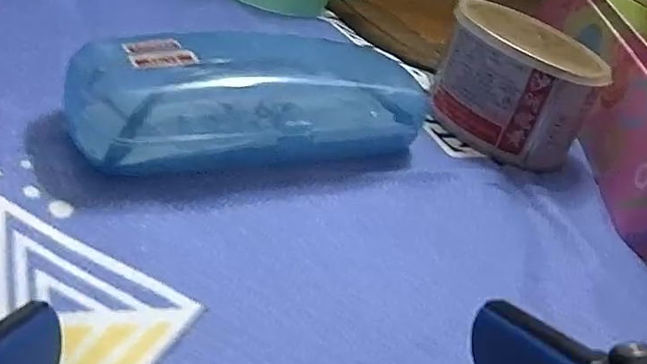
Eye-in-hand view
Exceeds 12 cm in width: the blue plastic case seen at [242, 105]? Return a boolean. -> false
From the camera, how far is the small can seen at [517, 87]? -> 28.7 cm
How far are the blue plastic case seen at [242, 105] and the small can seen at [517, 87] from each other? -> 13.9 cm
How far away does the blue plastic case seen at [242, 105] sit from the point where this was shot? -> 22.2 cm
